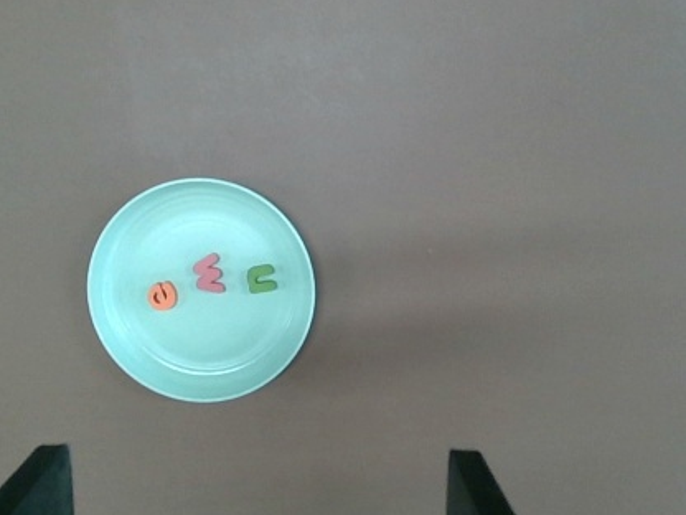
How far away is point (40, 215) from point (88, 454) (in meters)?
0.230

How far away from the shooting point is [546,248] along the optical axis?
0.571 m

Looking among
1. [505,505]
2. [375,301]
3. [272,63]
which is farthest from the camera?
[375,301]

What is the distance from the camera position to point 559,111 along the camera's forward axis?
0.552m

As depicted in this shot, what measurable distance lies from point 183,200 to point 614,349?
40.5 centimetres

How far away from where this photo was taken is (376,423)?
0.594m

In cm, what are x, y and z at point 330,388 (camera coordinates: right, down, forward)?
(-1.2, 11.9, 58.9)

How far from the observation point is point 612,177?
1.844 feet

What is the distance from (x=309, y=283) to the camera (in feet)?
1.810

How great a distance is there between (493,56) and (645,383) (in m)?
0.321

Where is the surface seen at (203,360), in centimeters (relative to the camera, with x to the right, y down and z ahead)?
(-12.7, 9.3, 57.7)

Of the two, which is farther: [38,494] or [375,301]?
[375,301]

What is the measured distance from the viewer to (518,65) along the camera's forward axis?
54.5cm

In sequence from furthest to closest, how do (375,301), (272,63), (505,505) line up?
(375,301) > (272,63) > (505,505)

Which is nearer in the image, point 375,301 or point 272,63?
point 272,63

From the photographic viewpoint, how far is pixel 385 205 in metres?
0.563

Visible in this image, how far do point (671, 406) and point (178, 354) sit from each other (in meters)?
0.447

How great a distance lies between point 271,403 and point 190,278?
0.451ft

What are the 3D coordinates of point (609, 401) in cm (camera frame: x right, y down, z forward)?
(23.9, 13.0, 59.3)

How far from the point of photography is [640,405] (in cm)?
59.3

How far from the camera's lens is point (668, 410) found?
594 mm

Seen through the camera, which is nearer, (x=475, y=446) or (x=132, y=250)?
(x=132, y=250)

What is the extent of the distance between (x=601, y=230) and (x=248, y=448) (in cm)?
37.4
